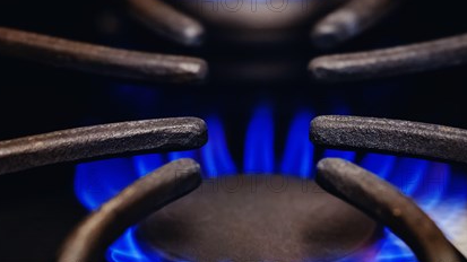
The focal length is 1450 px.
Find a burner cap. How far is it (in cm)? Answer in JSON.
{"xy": [259, 252], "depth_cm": 45.4}
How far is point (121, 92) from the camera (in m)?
0.563
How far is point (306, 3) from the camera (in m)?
0.561
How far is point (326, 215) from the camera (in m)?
0.476
